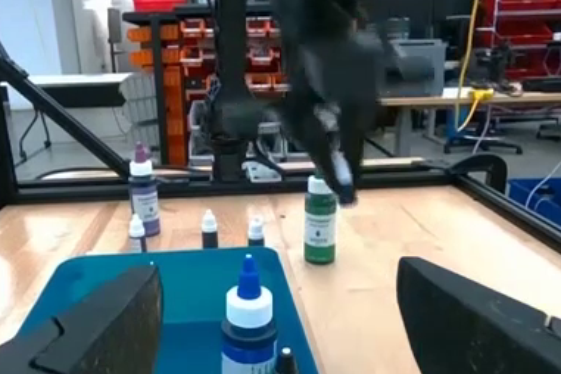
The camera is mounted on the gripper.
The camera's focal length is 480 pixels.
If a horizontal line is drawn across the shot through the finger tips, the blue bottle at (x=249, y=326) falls below it.
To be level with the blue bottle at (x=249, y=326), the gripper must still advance 12.8 cm.
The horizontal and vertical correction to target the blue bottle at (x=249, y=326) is 0.3 cm left and 10.8 cm down.
